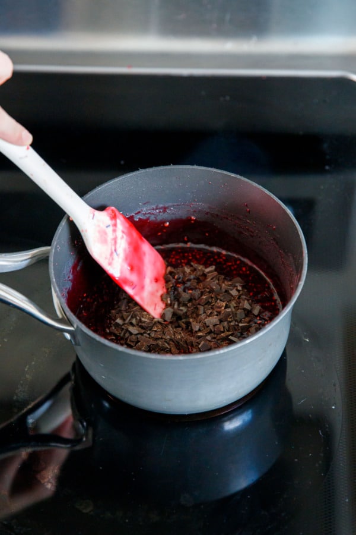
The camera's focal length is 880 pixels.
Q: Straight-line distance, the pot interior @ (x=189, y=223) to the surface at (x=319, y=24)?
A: 23.1 centimetres
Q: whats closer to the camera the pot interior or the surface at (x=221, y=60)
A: The pot interior
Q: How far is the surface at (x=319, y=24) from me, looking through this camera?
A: 73.3 centimetres
